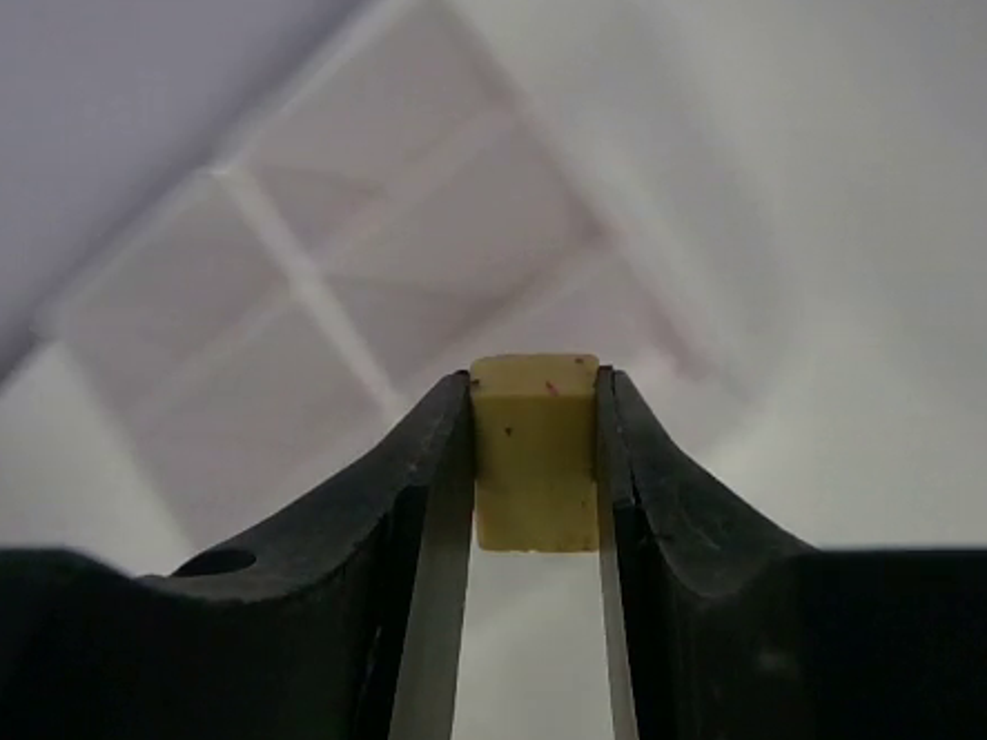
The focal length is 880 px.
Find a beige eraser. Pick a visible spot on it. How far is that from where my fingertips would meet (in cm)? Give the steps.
Where the fingertips would meet: pixel (537, 393), depth ~ 14.9 cm
Beige eraser: pixel (535, 500), depth ~ 13.6 cm
Forward = object depth - fingertip depth = 13.6 - 14.9 = -1.3 cm
Right of the fingertips ~ 0.0 cm
Down from the fingertips ~ 1.5 cm
Distance = sqrt(forward**2 + right**2 + down**2) = sqrt((-1.3)**2 + 0.0**2 + 1.5**2) = 2.0 cm
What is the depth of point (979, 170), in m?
0.319
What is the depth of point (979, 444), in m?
0.289
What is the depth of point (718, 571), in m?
0.069
